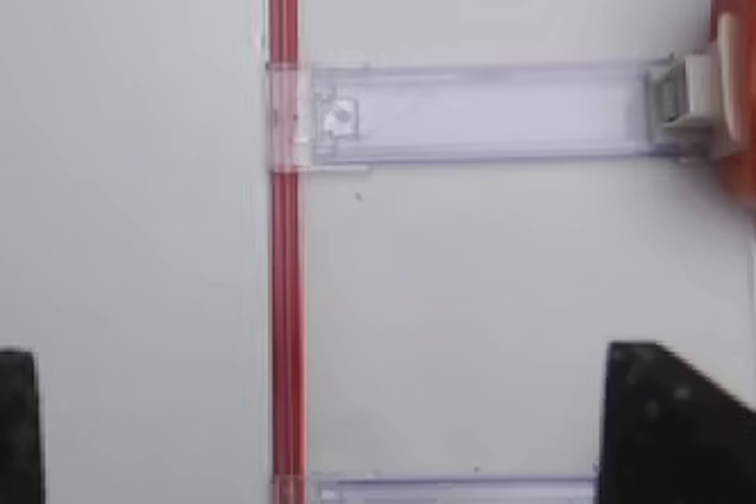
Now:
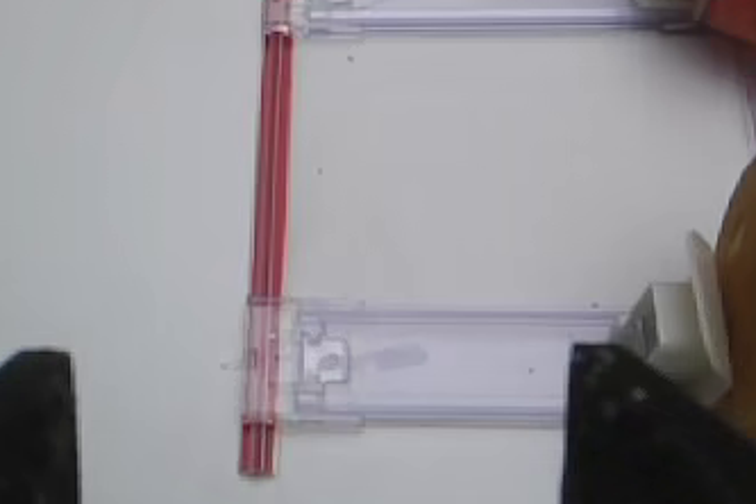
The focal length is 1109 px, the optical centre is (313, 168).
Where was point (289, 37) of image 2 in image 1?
[295, 175]
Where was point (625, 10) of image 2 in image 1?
[640, 143]
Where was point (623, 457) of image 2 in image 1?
on the gripper
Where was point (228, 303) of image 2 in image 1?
[253, 472]
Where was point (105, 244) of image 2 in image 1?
[133, 413]
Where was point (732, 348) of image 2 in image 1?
out of view
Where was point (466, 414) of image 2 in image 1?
out of view
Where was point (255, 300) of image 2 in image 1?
[278, 470]
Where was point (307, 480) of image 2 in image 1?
out of view
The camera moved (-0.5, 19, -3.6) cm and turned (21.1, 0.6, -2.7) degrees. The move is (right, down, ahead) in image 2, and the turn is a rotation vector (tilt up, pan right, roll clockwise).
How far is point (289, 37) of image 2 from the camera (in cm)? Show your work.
Match in image 1: (295, 175)
Lens distortion: small
Without the rotation = (295, 175) rotated by (-21.1, -0.6, 2.7) degrees = (271, 603)
Parallax in y = 603 - 37 = 566 px
Pixels from centre = 603 - 168 = 435 px
Depth = (focal length * move down - pixels from centre * move ahead) / parallax = (1109 * 19 - 435 * (-3.6)) / 566 = (21071 - (-1566)) / 566 = 22637 / 566 = 40.0 cm
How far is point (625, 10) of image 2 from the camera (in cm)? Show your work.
Match in image 1: (640, 143)
Lens distortion: small
Without the rotation = (640, 143) rotated by (-21.1, -0.6, 2.7) degrees = (639, 583)
Parallax in y = 583 - 10 = 573 px
Pixels from centre = 583 - 168 = 415 px
Depth = (focal length * move down - pixels from centre * move ahead) / parallax = (1109 * 19 - 415 * (-3.6)) / 573 = (21071 - (-1494)) / 573 = 22565 / 573 = 39.4 cm
